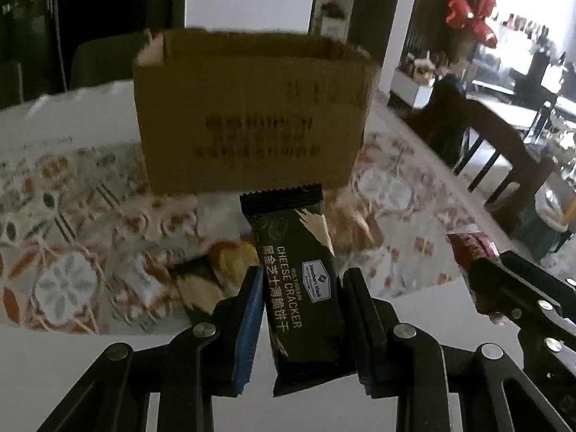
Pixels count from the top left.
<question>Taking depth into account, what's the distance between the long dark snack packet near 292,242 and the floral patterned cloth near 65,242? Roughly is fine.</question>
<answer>27 centimeters</answer>
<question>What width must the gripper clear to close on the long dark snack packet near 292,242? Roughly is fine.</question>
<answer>3 centimeters</answer>
